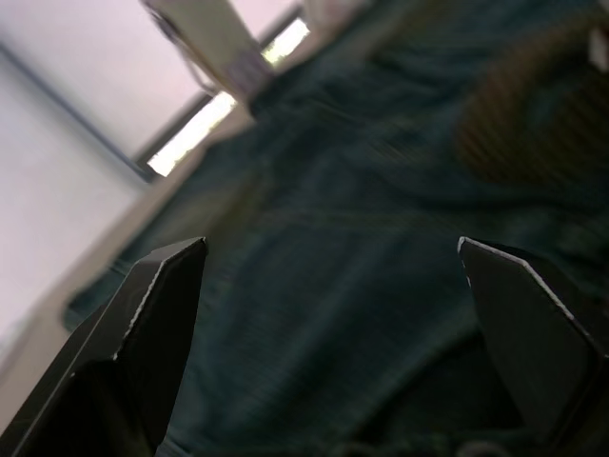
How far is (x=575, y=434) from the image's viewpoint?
62 millimetres

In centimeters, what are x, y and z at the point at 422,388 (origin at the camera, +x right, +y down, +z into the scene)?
(3.7, 5.2, 11.8)

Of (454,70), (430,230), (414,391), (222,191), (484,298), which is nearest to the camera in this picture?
(484,298)

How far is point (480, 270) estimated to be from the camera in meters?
0.093

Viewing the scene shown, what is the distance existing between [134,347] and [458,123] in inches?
7.39

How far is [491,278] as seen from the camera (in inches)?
3.42

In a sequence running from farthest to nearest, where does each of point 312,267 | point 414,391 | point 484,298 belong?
point 312,267 > point 414,391 > point 484,298

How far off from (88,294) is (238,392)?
28.1 cm

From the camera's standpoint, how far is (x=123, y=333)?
6.1 cm

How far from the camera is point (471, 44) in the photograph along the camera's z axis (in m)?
0.254

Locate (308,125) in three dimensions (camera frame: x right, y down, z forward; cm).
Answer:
(0.3, -8.3, 30.6)

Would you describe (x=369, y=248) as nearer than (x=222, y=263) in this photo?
Yes

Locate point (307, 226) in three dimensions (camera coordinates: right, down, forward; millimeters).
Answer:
(2, 0, 231)

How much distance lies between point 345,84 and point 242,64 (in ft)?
0.671

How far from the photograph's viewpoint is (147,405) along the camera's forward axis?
0.210ft

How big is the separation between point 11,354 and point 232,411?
0.393m

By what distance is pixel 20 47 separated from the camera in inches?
23.63

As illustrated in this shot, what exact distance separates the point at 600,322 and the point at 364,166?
0.584 ft

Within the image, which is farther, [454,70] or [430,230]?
[454,70]

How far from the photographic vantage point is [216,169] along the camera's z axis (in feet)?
1.280

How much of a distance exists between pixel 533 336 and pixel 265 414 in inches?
4.59

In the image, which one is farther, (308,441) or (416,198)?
(416,198)

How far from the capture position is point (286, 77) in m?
0.450
